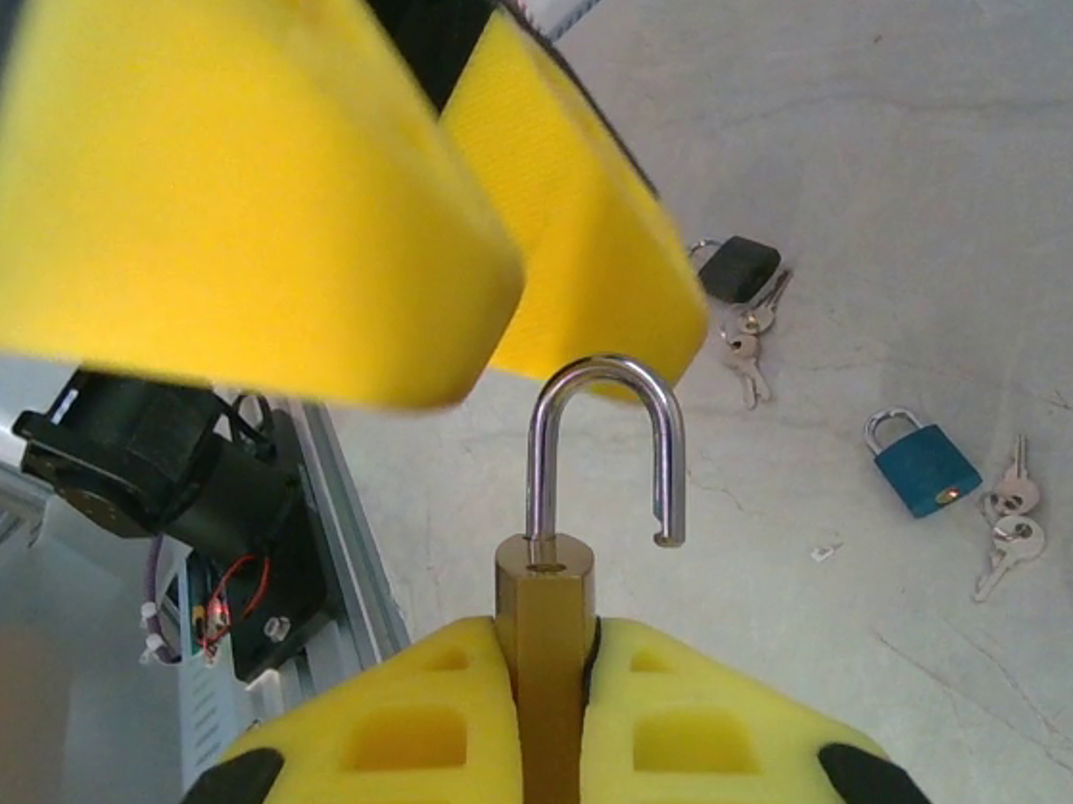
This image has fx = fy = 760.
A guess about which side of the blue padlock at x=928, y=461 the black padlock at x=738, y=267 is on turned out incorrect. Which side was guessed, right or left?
right
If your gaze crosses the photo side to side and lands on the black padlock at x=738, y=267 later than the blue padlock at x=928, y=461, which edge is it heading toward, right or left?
left
